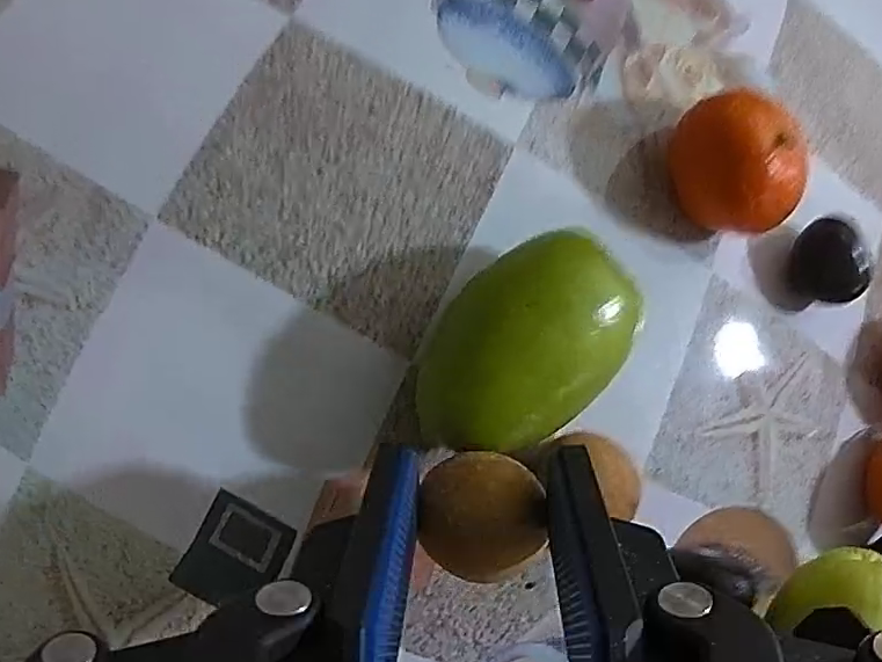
Input: Does the larger green fruit located at x=534, y=336 have a width below 3 inches? Return a boolean.
Output: true
Input: The small brown round fruit located at x=476, y=503 is the goal: which vertical direction on screen gets the larger green fruit located at x=534, y=336 there?
Output: down
